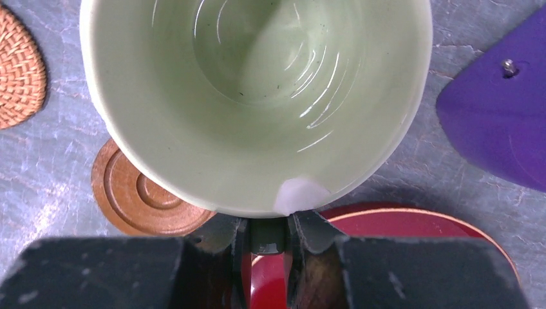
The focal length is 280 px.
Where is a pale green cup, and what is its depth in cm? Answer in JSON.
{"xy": [256, 93], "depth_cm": 15.6}
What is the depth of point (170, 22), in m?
0.115
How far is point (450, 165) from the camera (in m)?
0.240
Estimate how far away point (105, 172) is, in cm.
22.0
